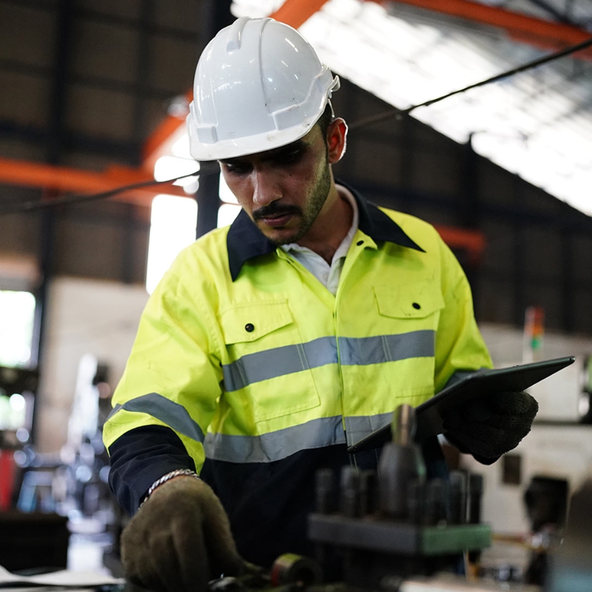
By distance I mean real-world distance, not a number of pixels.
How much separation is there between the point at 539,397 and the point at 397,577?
5.01 m

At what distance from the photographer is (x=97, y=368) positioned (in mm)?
8961

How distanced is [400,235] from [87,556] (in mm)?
5645

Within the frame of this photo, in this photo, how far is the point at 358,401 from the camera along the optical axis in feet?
5.27

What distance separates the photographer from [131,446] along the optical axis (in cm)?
136

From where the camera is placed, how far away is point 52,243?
9.78 metres

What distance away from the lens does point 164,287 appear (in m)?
1.64

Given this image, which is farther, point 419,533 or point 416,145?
point 416,145

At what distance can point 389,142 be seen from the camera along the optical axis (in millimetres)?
11773

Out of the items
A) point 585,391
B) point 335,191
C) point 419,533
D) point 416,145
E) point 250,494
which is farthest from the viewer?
point 416,145

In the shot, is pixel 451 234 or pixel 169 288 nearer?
pixel 169 288

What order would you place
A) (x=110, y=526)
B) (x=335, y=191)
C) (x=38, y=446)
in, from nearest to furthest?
(x=335, y=191)
(x=110, y=526)
(x=38, y=446)

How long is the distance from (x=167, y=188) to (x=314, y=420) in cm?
751

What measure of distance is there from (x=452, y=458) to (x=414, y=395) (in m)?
2.75

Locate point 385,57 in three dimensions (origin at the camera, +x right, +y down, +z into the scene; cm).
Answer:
(114, -304, 980)

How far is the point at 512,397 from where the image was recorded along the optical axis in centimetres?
142

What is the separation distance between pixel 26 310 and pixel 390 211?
845cm

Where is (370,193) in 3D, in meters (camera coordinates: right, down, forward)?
(1.11, -1.53, 11.48)

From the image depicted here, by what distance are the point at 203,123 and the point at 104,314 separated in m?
8.52

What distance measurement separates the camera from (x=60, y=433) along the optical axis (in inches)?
375

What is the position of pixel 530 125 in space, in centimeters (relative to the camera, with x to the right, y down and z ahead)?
(287, -209, 939)

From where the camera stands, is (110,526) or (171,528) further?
(110,526)

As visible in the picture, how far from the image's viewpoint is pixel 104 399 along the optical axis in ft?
28.2
